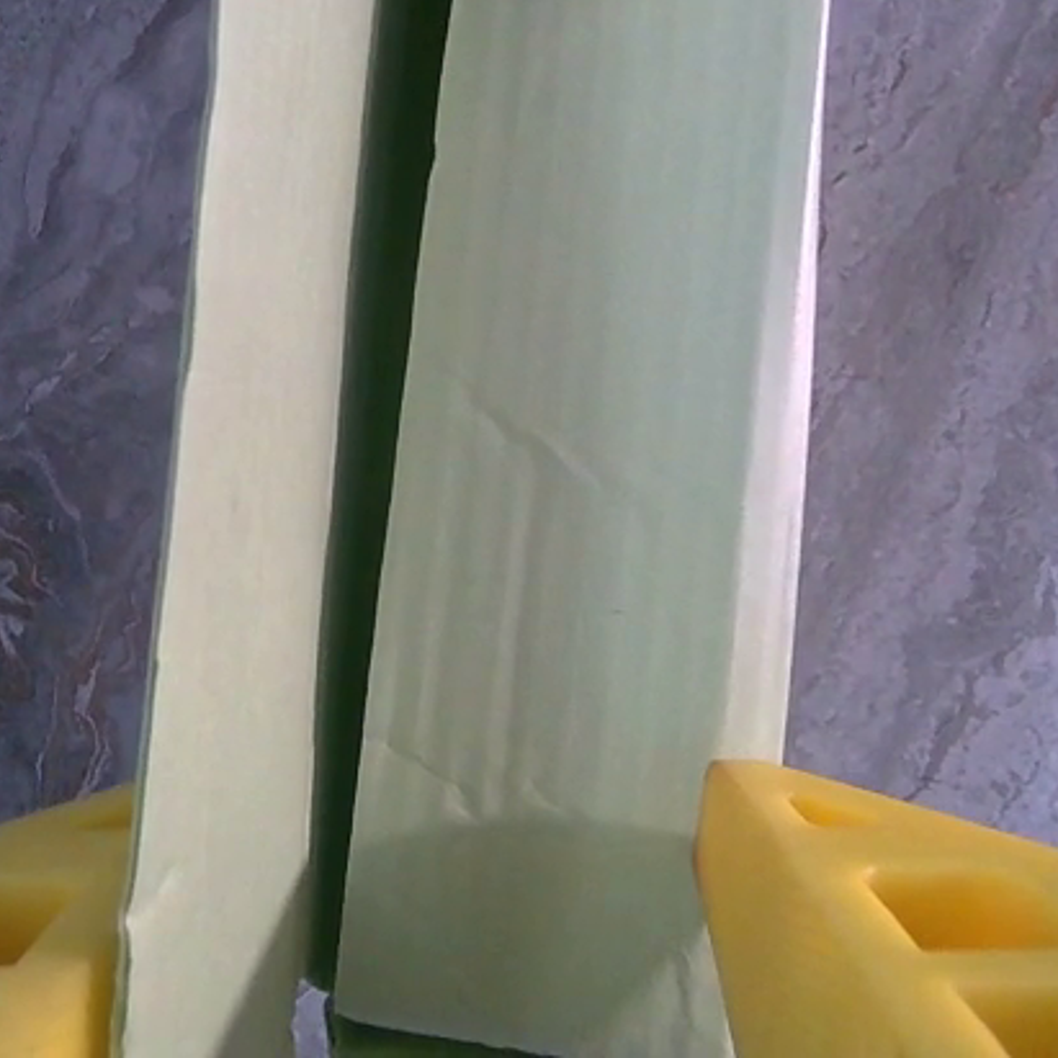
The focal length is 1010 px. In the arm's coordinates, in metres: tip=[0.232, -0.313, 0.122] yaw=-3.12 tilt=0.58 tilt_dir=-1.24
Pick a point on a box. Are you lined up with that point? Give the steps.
Box: at (487, 467)
Where the gripper would land: (466, 821)
Offset right in the picture: about 0.003 m
Offset up in the picture: about 0.032 m
Picture right, in the arm's axes = (cos(yaw), sin(yaw)) = (cos(-3.12), sin(-3.12)) = (-1.000, -0.022)
Picture up, in the arm's axes = (-sin(yaw), cos(yaw)) = (0.022, -1.000)
Move = offset right * picture right + offset up * picture up = 0.003 * (-1.000, -0.022) + 0.032 * (0.022, -1.000) = (-0.002, -0.032) m
Goal = tip + move = (0.232, -0.313) + (-0.002, -0.032) = (0.230, -0.345) m
Length of the move = sqrt((-0.002)^2 + (-0.032)^2) = 0.032 m
Lined up (within 0.02 m)? 0.032 >= 0.02, so no
